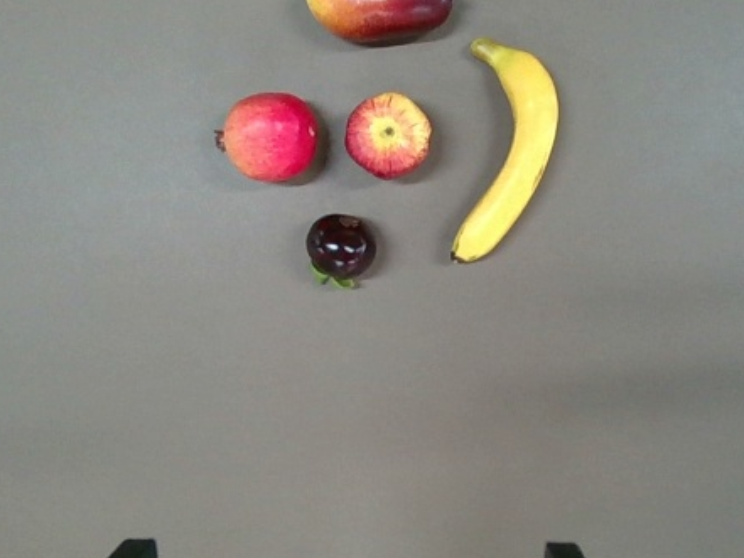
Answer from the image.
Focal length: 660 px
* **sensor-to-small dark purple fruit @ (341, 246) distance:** 22.0 inches
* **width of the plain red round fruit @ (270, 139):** 3.3 inches
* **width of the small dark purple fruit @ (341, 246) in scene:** 2.4 inches
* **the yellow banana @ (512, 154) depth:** 21.9 inches
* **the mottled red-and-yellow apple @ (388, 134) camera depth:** 20.9 inches
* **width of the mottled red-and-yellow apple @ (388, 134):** 2.6 inches
